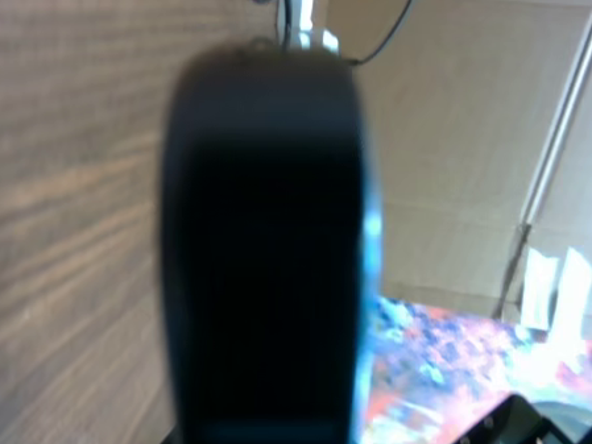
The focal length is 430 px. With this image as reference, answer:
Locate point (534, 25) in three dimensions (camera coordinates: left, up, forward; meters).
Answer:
(-0.407, 0.337, 0.752)

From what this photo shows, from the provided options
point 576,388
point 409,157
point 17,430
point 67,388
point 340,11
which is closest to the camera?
point 17,430

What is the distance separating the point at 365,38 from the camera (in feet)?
2.603

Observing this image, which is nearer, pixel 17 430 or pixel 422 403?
pixel 17 430

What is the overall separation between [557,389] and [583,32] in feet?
2.476

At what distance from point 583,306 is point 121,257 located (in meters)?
1.007

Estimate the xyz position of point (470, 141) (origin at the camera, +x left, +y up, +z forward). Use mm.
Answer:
(-329, 153, 834)

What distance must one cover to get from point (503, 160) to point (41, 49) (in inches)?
33.67

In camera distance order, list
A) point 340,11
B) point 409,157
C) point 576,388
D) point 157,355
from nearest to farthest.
1. point 157,355
2. point 340,11
3. point 409,157
4. point 576,388

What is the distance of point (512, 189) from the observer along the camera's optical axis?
85.6cm

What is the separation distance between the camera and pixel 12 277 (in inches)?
5.24

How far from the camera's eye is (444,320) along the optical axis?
981 mm

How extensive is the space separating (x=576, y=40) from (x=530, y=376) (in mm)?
708

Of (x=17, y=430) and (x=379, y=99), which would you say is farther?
(x=379, y=99)

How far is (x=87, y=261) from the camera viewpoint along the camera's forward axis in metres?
0.173

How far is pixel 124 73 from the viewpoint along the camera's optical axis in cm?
17.6

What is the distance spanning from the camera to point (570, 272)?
902 mm

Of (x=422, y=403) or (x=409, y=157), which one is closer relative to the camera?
(x=409, y=157)

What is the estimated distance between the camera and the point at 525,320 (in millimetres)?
954

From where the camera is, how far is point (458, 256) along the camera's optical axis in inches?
36.25

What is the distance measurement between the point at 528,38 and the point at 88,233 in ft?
2.719

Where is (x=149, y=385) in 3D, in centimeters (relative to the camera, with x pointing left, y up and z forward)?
(9.0, -10.0, 25.8)

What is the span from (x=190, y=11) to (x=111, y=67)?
0.082 meters
